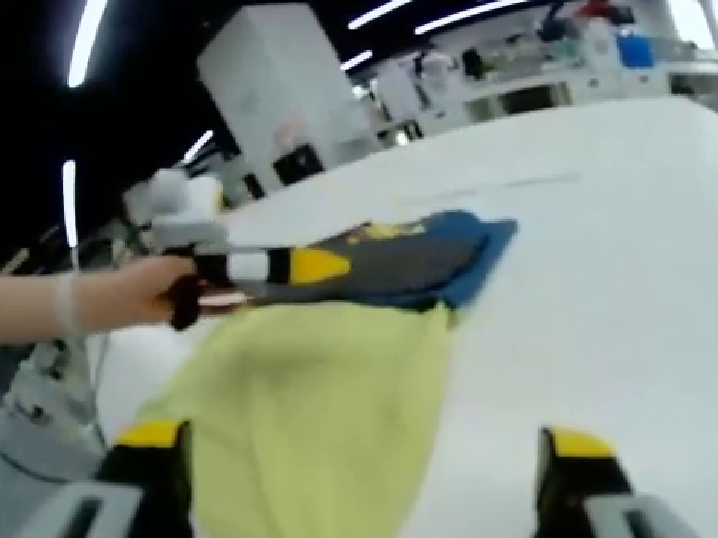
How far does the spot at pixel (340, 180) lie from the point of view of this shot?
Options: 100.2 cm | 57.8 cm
100.2 cm
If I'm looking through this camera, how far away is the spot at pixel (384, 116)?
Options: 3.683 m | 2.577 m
2.577 m
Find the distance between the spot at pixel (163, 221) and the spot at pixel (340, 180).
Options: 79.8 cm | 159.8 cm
79.8 cm
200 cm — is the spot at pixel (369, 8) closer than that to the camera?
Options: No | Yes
No
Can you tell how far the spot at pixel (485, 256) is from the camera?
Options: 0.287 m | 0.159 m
0.287 m
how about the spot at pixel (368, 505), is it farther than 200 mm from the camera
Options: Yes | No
No
